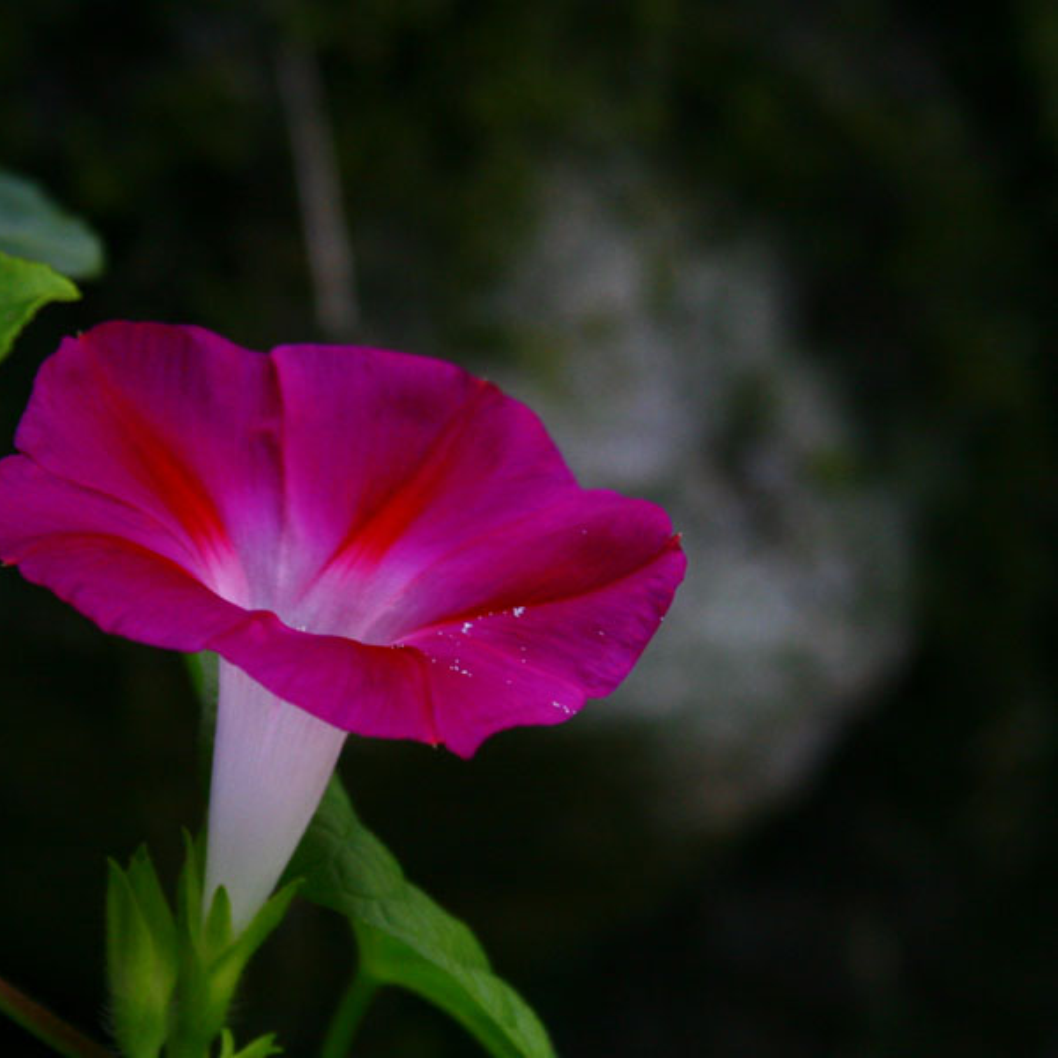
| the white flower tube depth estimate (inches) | 8.5 |
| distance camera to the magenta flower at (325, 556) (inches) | 8.9 |
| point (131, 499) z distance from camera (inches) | 8.3 |
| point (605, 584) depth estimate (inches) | 8.5 |
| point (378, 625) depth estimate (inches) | 8.8 |
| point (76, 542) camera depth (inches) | 7.9 |
